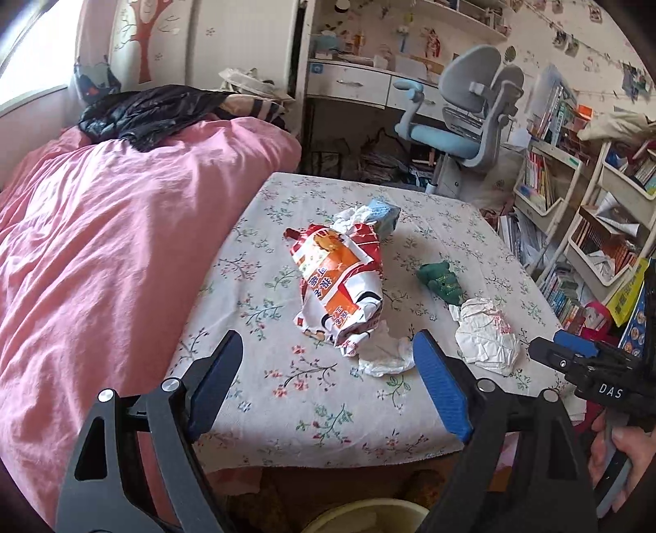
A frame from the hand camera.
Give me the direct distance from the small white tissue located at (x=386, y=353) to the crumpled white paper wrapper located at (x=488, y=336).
114 mm
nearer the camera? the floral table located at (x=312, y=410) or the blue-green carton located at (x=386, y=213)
the floral table
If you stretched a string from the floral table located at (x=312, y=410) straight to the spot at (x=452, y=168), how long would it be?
1433 mm
